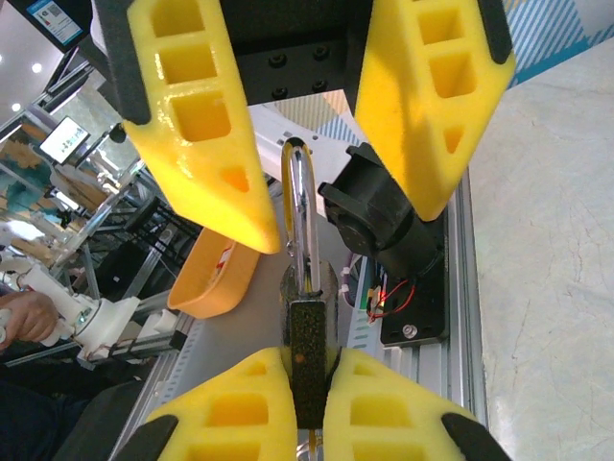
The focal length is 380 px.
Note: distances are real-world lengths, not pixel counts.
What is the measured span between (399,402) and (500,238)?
13.91 inches

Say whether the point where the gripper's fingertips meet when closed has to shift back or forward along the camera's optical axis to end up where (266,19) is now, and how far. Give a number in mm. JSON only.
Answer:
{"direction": "forward", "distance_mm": 27}

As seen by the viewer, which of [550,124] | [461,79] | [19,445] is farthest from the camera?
[19,445]

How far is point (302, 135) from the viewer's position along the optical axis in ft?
1.21

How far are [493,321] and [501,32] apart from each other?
29.3 cm

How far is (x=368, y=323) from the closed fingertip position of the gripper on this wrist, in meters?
0.34

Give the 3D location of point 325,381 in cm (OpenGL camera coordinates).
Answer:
(0.5, -3.1, -7.7)

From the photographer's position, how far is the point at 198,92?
79 mm

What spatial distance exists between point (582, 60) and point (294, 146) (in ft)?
1.77

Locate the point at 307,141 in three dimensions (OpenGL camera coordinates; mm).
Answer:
(5, 87, -364)

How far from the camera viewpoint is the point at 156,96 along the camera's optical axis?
0.08m

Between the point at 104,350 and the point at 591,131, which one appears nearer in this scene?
the point at 591,131

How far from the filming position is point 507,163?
0.43 m

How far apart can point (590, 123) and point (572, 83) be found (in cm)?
8.6

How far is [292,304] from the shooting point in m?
0.07

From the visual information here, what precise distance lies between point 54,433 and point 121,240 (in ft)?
9.94

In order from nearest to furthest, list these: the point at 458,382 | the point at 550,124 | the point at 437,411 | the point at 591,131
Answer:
the point at 437,411
the point at 458,382
the point at 591,131
the point at 550,124

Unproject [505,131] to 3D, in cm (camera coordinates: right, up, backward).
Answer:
(25.4, 12.6, -46.8)

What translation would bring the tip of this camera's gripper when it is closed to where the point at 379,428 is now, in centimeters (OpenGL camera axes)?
(1.1, 0.4, 3.3)

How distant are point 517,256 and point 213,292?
0.43 m

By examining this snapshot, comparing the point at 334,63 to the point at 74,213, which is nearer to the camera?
the point at 334,63

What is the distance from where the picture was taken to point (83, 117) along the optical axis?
3.41 m

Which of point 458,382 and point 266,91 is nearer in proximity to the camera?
point 266,91

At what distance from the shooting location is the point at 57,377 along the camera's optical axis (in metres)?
2.45

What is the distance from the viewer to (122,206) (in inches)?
137.09

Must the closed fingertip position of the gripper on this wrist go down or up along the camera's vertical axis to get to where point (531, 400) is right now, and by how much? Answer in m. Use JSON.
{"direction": "down", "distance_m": 0.087}

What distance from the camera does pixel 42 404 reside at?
33.58 inches
